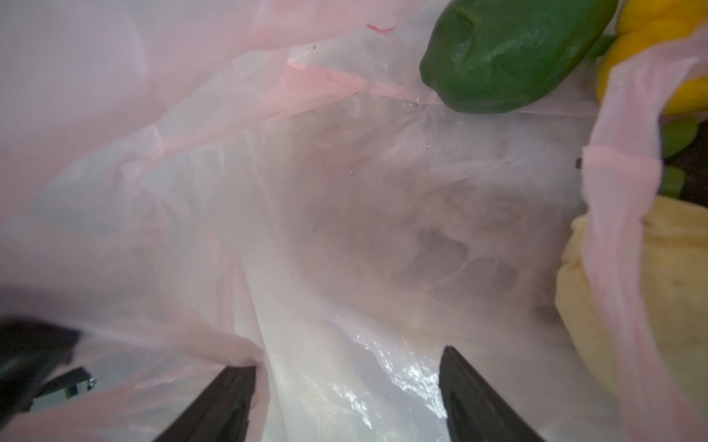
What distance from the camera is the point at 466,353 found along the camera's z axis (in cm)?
16.0

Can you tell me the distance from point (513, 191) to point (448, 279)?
0.067 m

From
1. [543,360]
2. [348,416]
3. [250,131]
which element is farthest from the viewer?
[250,131]

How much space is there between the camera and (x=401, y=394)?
0.172m

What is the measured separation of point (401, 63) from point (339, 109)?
5.9 cm

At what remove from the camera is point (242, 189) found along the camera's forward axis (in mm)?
246

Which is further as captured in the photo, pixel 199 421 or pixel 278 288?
pixel 278 288

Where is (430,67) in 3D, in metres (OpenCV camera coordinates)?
(0.049, -0.084, 0.148)

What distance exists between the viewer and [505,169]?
16.0 centimetres

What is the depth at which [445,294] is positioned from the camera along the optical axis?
0.168 metres

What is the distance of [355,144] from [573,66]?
0.439 feet

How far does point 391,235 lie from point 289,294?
101 mm

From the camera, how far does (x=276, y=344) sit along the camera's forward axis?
0.705 ft

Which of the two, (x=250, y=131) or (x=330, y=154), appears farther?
(x=250, y=131)

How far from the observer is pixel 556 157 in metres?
0.150

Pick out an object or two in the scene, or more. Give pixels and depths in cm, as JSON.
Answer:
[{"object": "round dark green fruit", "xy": [510, 53], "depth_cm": 11.9}]

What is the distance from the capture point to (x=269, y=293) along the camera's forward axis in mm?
222

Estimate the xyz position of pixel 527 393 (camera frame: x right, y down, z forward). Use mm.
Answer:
(105, 97, 146)
